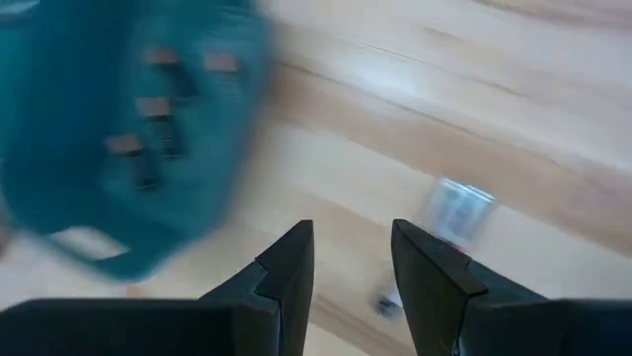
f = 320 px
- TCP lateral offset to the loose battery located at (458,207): 7.8 centimetres to the right
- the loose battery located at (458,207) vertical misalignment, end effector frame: 3.2 centimetres down
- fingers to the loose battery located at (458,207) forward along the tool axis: 9.2 centimetres
